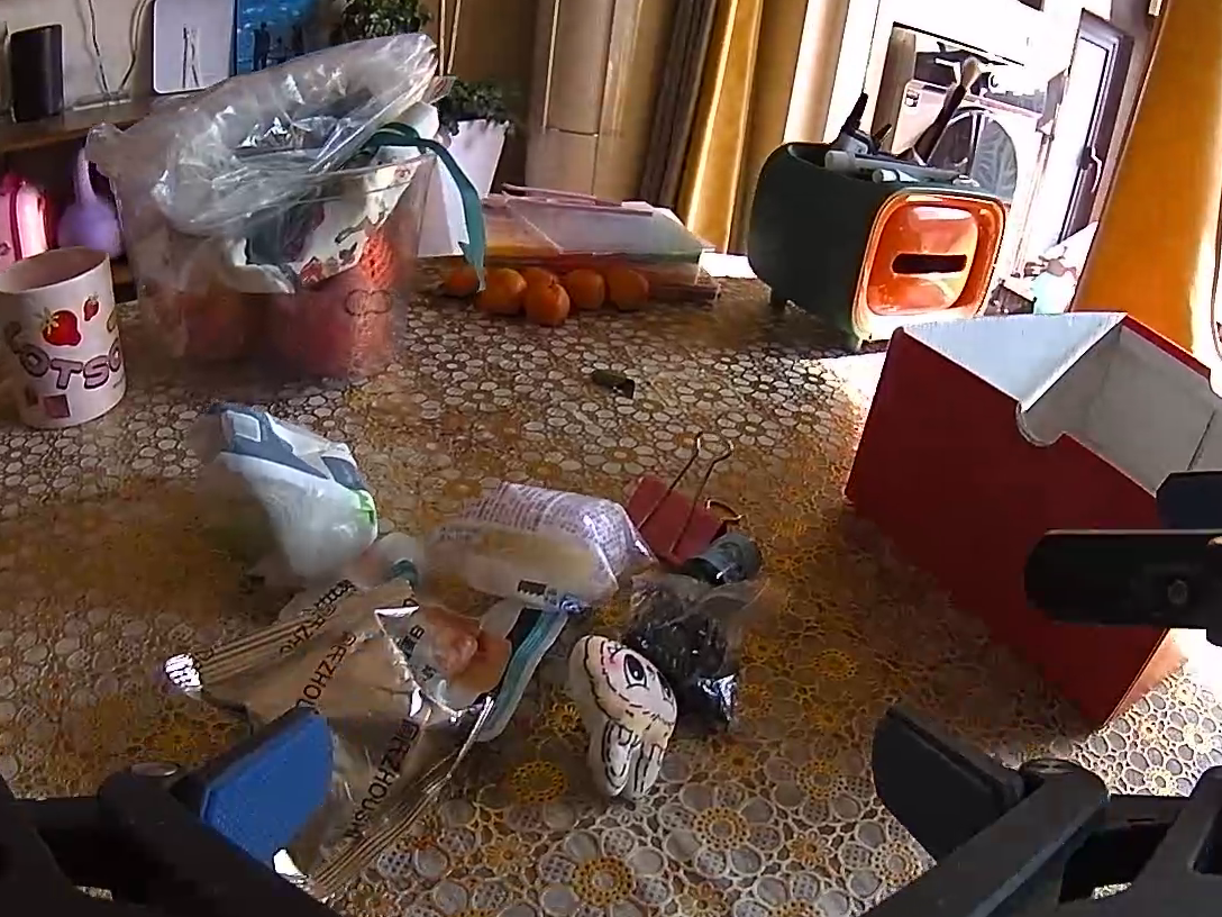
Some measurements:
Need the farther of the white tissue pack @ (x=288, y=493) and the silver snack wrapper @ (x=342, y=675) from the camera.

The white tissue pack.

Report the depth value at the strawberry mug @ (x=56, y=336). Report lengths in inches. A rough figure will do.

About 16 in.

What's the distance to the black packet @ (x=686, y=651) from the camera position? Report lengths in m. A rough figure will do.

About 0.32 m.

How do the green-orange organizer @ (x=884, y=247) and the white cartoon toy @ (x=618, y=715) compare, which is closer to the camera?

The white cartoon toy.

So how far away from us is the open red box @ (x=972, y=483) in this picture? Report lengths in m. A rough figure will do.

About 0.40 m.

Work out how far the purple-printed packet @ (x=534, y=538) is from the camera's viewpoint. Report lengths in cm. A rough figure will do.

About 33 cm.

